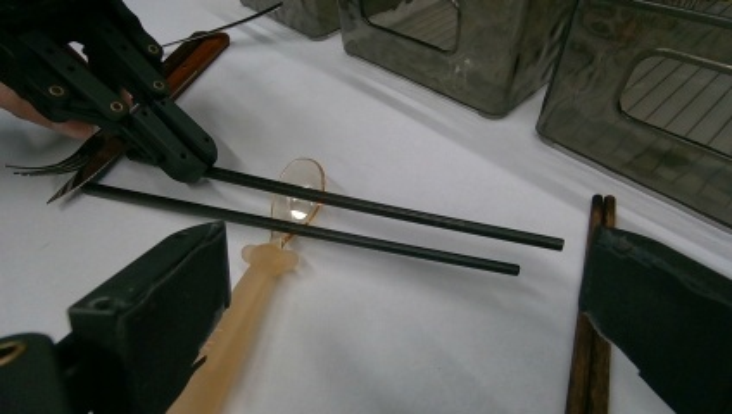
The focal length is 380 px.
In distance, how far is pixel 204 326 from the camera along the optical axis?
0.250ft

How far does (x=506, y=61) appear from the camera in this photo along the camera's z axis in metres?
0.20

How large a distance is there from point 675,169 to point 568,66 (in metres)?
0.07

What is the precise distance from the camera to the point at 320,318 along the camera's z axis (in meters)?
0.15

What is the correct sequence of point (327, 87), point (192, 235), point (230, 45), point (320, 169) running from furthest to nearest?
point (230, 45) → point (327, 87) → point (320, 169) → point (192, 235)

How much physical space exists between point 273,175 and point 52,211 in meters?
0.13

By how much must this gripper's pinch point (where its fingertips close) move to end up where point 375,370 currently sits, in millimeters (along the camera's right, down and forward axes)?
(-5, 53, 25)

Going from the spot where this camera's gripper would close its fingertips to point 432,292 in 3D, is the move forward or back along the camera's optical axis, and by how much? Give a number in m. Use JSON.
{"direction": "forward", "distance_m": 0.043}

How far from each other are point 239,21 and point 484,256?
32.7 centimetres

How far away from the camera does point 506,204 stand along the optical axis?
0.18 m

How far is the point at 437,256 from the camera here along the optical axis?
16.1cm

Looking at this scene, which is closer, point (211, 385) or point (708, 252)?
point (211, 385)

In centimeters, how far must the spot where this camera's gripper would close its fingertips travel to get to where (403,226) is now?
6.8

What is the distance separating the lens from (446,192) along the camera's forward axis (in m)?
0.19

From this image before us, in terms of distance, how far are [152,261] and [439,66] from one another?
0.21m

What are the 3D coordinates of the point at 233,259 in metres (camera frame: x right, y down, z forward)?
(-0.062, 0.025, 0.177)

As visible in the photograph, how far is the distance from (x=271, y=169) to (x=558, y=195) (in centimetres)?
15.3

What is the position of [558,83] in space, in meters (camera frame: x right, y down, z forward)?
(0.094, -0.060, 0.182)

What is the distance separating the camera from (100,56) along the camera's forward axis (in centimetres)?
19.7

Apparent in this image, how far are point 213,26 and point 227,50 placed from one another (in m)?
0.06

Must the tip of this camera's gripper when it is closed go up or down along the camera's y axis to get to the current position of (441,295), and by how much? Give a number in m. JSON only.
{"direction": "down", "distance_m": 0.030}

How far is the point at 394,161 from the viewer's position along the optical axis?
0.689ft

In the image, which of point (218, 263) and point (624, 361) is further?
point (624, 361)

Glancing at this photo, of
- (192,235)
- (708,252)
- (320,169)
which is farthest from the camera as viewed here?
(320,169)

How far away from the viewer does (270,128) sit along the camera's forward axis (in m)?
0.24

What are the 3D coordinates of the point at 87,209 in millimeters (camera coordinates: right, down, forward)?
(-158, 1, 212)

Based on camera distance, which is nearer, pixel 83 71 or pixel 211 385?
pixel 211 385
